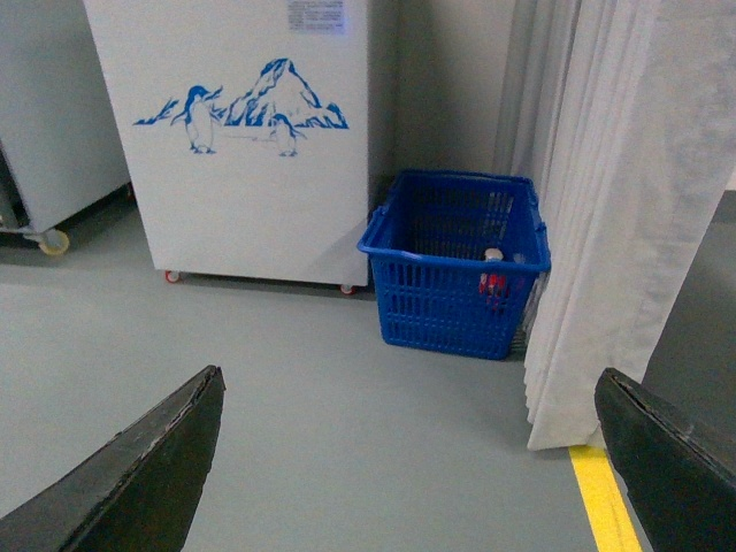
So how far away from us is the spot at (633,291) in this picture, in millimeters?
It's roughly 562 millimeters from the lens.
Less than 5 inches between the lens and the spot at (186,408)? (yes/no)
Yes
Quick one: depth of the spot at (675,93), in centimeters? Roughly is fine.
Close to 45 centimeters.
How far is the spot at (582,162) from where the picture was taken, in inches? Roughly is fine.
The spot at (582,162) sits about 23 inches away.
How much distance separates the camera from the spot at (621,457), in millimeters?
Somewhere near 91 millimeters.
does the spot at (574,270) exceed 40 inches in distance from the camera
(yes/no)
No
